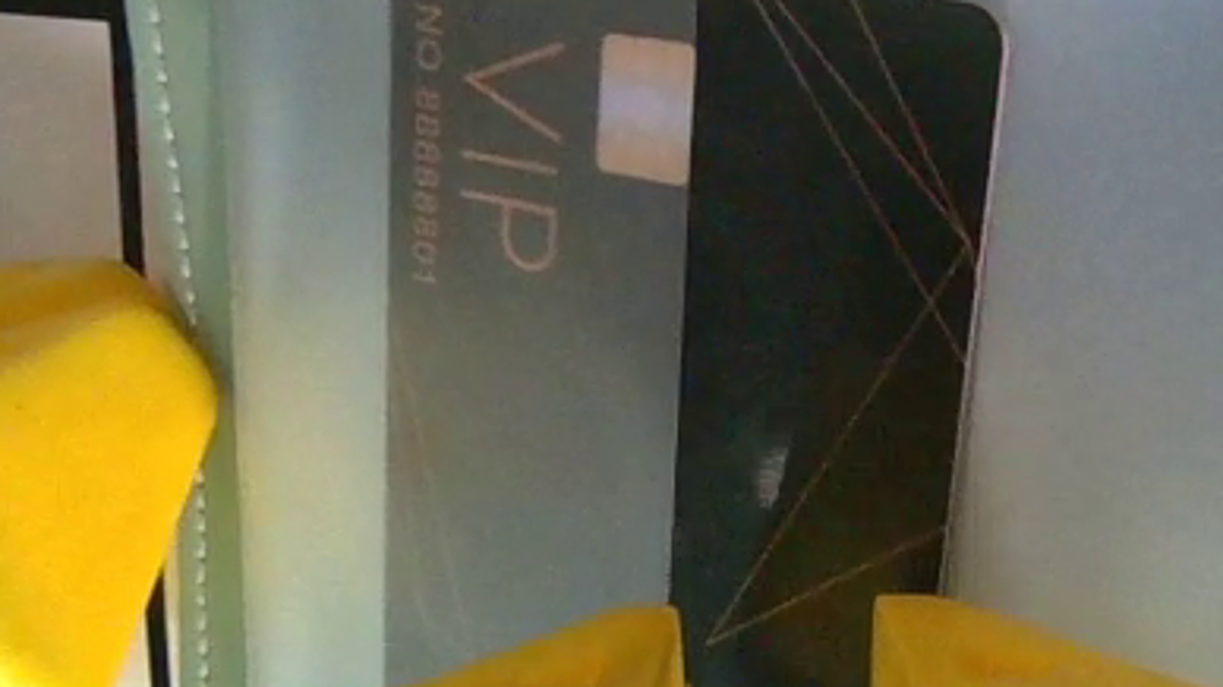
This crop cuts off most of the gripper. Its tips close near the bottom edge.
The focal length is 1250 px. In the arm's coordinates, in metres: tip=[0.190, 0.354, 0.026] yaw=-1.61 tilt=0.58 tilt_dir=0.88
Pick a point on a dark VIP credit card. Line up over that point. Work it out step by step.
Dark VIP credit card: at (685, 294)
Going straight down, the gripper lands at: (823, 624)
Error right in the picture ≈ -0.011 m
Error up in the picture ≈ 0.027 m
Picture right, in the arm's axes = (cos(yaw), sin(yaw)) = (cos(-1.61), sin(-1.61)) = (-0.039, -0.999)
Picture up, in the arm's axes = (-sin(yaw), cos(yaw)) = (0.999, -0.039)
Move = error right · picture right + error up · picture up = -0.011 · (-0.039, -0.999) + 0.027 · (0.999, -0.039) = (0.027, 0.010) m
Goal = tip + move = (0.190, 0.354) + (0.027, 0.010) = (0.217, 0.364) m
Length of the move = √(0.027² + 0.010²) = 0.029 m
Lined up before moving (within 0.02 m)? 0.029 ≥ 0.02, so no
